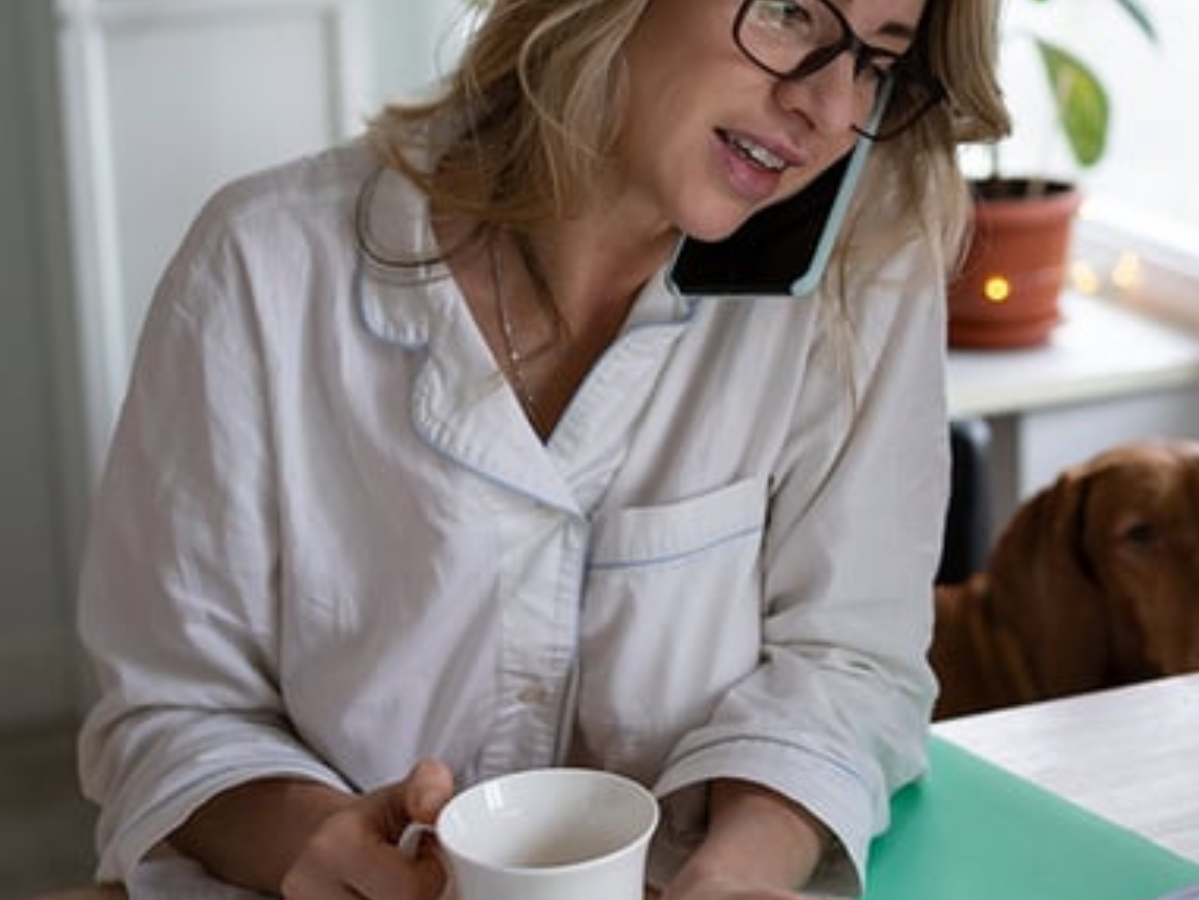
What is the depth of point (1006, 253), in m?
2.92
